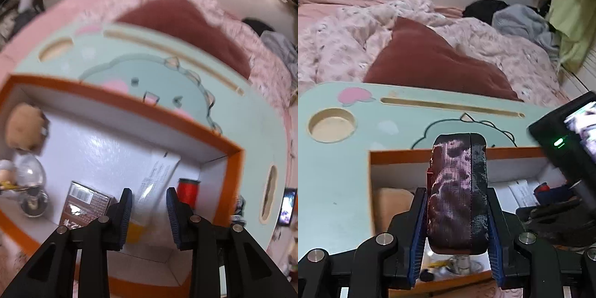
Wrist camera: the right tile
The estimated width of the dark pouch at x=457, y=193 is 2.7 cm.
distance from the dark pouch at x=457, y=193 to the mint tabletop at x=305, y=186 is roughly 21.6 cm
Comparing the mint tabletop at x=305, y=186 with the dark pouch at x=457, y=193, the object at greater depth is the mint tabletop.
